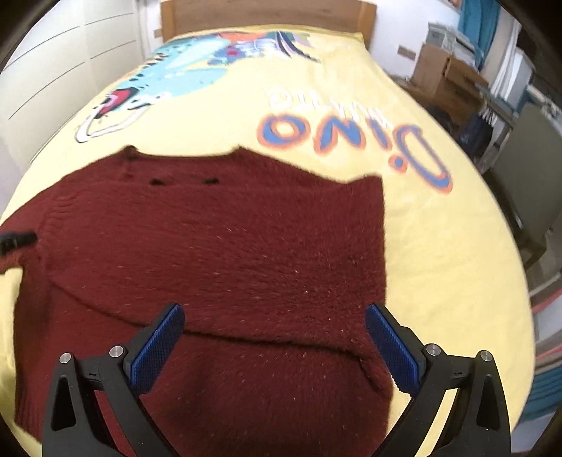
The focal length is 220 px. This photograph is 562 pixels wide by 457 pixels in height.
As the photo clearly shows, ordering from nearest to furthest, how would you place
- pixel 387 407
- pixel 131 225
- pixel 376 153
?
pixel 387 407, pixel 131 225, pixel 376 153

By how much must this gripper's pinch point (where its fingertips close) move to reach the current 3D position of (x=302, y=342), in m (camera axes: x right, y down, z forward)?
(0.017, 0.040, 0.022)

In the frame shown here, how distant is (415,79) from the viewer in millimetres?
1141

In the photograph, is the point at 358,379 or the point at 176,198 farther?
the point at 176,198

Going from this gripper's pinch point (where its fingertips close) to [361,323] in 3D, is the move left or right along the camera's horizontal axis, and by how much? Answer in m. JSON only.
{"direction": "right", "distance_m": 0.067}

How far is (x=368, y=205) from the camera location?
0.20 metres

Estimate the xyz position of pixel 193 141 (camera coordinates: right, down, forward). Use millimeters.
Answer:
(-126, -147, 282)

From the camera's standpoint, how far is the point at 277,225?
20.0 centimetres

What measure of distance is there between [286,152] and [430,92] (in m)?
1.65

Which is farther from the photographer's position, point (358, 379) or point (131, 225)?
point (131, 225)

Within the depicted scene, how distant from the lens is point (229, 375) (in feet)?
0.46

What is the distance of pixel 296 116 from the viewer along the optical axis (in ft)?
1.10

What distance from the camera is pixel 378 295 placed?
0.17 m

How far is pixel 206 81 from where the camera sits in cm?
45.4

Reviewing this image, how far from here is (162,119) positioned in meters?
0.33

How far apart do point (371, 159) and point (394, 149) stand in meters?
0.07

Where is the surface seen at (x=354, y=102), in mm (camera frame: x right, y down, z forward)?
(185, -330, 421)

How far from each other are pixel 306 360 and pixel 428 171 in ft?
1.13

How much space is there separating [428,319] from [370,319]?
0.420ft

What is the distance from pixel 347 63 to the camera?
70.5cm

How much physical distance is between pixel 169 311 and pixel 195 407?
0.10 metres

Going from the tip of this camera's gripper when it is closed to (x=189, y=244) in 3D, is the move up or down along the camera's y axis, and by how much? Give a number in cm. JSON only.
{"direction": "up", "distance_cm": 3.3}

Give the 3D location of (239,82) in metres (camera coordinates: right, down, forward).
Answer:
(-0.097, -0.400, 0.439)

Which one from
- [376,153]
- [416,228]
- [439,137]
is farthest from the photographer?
[439,137]

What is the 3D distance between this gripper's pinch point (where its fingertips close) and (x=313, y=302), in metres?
0.05

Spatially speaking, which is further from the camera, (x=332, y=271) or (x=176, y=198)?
(x=176, y=198)

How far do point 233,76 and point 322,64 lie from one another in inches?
15.88
